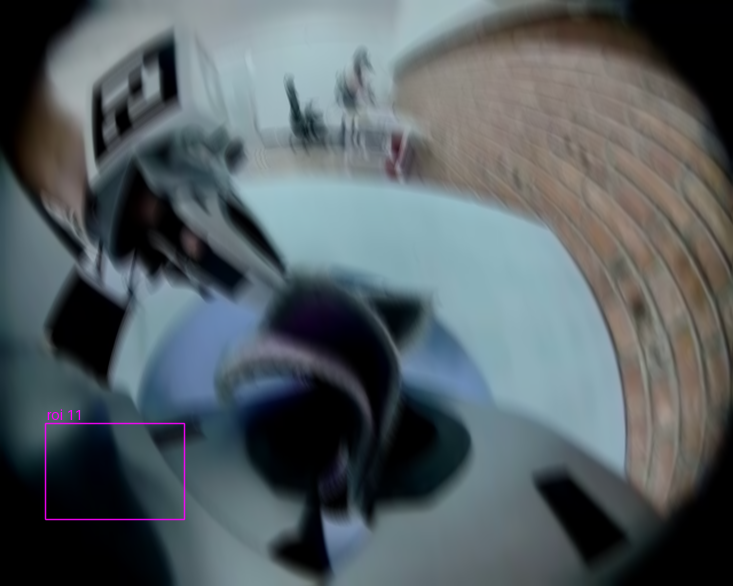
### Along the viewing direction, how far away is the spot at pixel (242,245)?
8.3 centimetres

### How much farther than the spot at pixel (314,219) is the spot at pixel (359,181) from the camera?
6.4 centimetres

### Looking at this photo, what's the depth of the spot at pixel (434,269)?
18.4 centimetres

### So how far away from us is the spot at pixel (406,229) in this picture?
21.5 centimetres

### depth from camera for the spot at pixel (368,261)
18.1 centimetres

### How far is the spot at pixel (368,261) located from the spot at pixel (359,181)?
18.5 centimetres

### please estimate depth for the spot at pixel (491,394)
11.8 centimetres

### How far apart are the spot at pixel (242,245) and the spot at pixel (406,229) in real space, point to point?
18.7 centimetres

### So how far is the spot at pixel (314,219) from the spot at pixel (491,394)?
27.1 centimetres

